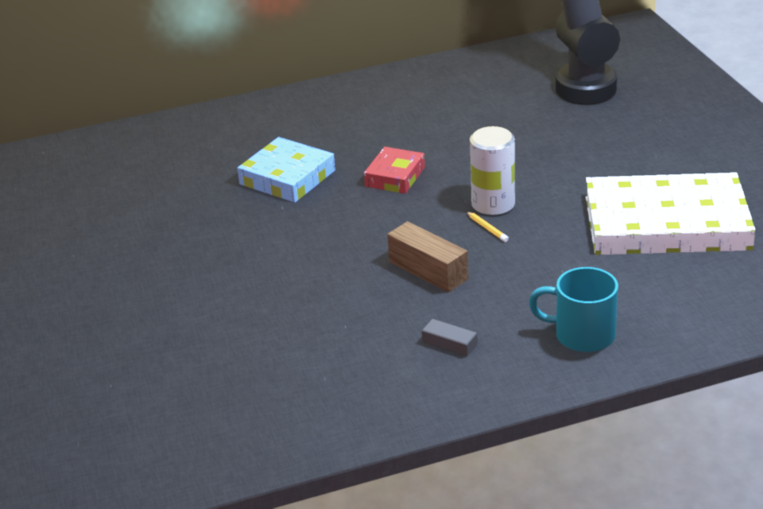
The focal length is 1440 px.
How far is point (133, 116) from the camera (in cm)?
250.6
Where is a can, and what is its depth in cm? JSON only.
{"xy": [492, 171], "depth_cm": 213.7}
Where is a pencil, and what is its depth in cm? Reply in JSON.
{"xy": [488, 227], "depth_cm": 214.8}
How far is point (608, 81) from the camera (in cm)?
243.8
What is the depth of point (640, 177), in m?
2.186
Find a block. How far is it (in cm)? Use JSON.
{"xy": [427, 256], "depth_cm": 203.0}
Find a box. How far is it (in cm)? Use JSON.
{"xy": [286, 169], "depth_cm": 226.9}
